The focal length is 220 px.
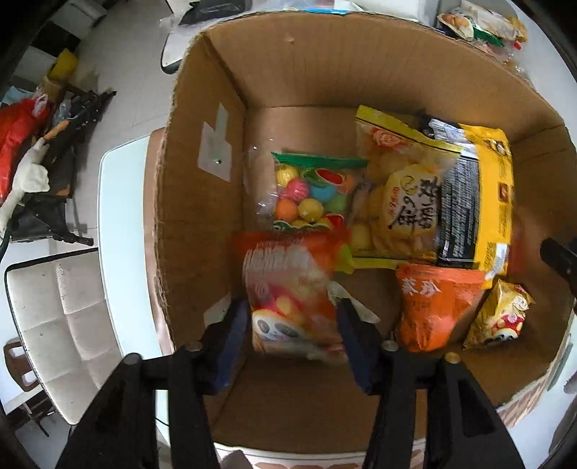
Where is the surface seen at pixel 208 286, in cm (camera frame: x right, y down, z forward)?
(-4.9, 2.5, 12.6)

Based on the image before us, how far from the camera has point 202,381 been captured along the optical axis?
0.061 meters

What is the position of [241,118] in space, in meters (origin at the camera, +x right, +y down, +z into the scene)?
(-0.040, -0.105, 0.159)

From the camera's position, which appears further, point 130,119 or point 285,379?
point 130,119

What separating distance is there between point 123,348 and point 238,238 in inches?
10.46

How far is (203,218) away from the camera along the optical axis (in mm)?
120

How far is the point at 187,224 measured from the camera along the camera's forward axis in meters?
0.105

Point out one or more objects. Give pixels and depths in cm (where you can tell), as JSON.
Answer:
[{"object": "yellow cracker bag", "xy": [400, 191], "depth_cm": 13.0}, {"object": "orange pack", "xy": [433, 303], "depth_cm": 13.9}, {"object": "orange chip bag", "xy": [292, 296]}, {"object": "open cardboard box", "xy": [195, 202], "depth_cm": 11.1}]

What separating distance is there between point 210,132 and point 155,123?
3.914 ft

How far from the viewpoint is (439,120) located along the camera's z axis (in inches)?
5.70

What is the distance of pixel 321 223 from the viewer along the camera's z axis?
146 millimetres

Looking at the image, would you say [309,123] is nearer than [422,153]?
No

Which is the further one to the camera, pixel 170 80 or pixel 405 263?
pixel 170 80

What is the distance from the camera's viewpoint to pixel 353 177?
15.4 cm

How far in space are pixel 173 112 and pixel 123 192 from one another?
0.185m

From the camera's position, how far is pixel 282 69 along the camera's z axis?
11.7cm

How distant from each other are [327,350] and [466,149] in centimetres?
20.0

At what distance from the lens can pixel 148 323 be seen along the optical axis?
0.702 feet
